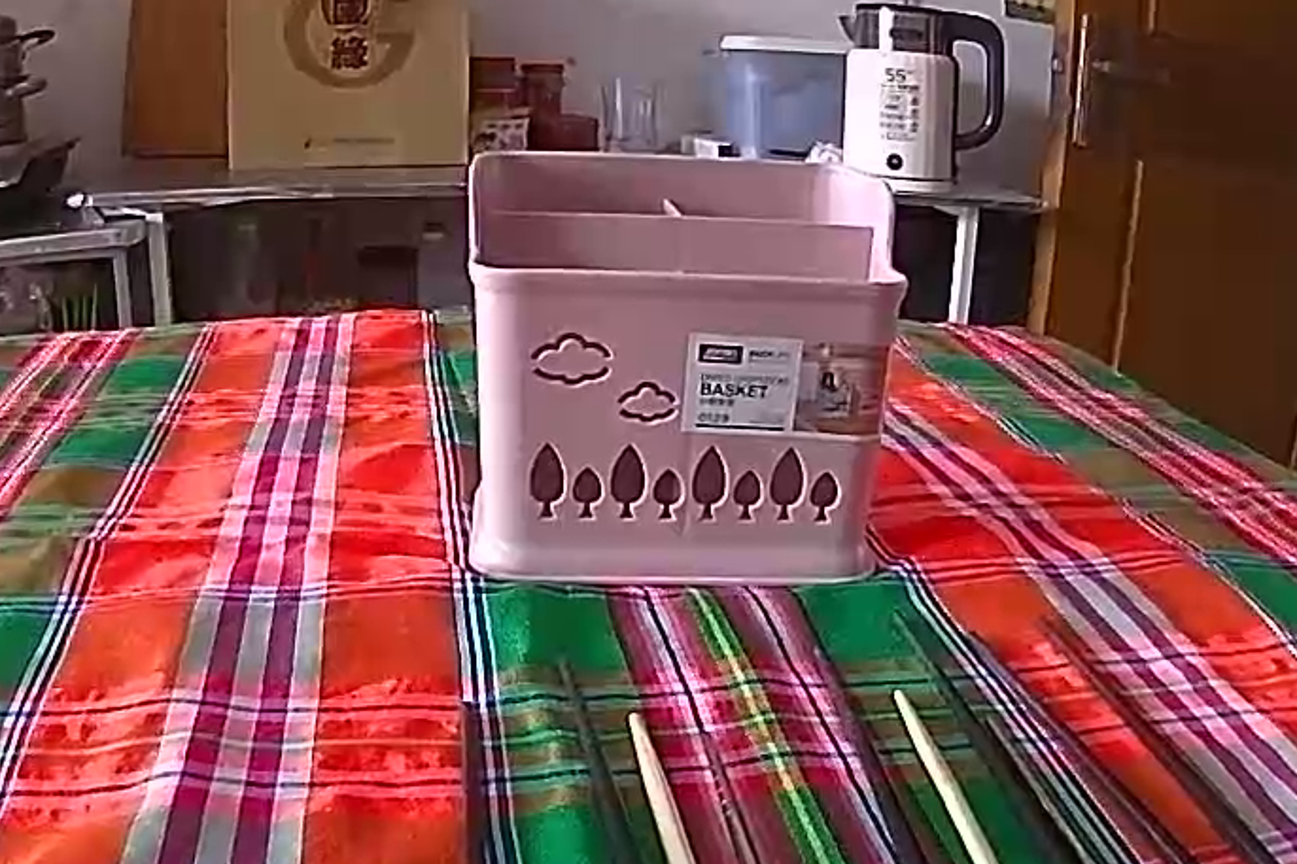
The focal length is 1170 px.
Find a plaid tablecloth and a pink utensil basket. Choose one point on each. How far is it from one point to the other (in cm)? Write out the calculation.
Plaid tablecloth: at (220, 770), depth ≈ 30.0 cm
Pink utensil basket: at (681, 371), depth ≈ 37.6 cm
Difference in the image plane ≈ 17.9 cm
Depth difference = 37.6 − 30.0 = 7.6 cm
Distance = √(difference in the image plane² + depth difference²) = √(17.9² + 7.6²) = 19.4 cm
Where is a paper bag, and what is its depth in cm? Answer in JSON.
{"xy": [346, 36], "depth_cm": 133.7}
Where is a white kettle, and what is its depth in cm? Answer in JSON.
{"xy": [912, 101], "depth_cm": 126.7}
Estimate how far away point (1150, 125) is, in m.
1.327
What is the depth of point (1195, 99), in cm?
132.3
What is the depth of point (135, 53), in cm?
150.6
